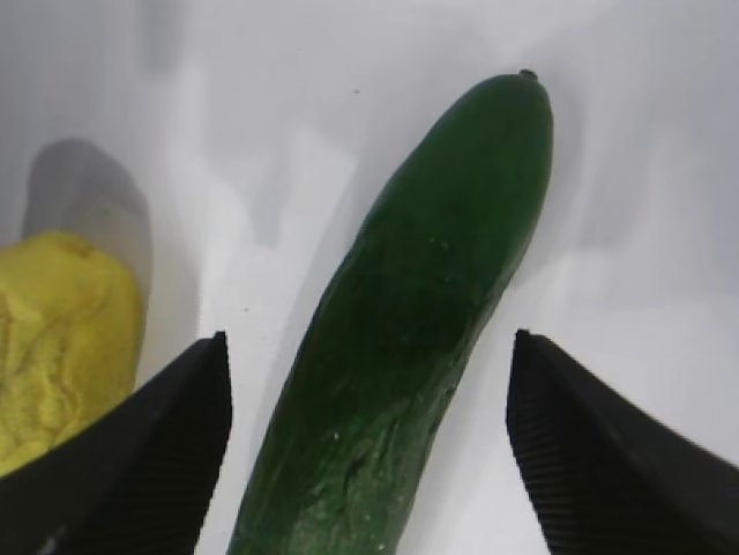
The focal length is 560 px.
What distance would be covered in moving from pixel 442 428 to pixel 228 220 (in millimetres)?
88

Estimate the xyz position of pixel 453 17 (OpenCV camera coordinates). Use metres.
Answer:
(0.021, -0.063, 0.151)

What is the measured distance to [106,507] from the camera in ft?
0.22

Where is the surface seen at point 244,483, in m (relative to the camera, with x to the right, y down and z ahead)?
(-0.040, 0.071, 0.179)

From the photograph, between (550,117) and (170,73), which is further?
(170,73)

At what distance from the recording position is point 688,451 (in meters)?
0.08

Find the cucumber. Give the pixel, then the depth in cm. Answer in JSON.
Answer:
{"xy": [404, 348], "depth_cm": 11.8}

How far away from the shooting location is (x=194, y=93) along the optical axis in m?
0.17

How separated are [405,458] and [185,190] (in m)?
0.10

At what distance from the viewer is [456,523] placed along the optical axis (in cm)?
16.9

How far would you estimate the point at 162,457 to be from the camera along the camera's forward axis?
8.6 cm

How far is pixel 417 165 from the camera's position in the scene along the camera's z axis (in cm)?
12.6

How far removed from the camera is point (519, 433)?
11.4 centimetres

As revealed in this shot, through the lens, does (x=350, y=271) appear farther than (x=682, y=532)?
Yes

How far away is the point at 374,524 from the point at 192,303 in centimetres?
8.7

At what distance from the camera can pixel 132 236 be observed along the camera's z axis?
17.5cm

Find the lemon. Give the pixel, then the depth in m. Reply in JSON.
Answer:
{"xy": [58, 335], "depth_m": 0.135}

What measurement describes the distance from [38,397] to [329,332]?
0.234ft

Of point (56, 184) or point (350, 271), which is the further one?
point (56, 184)
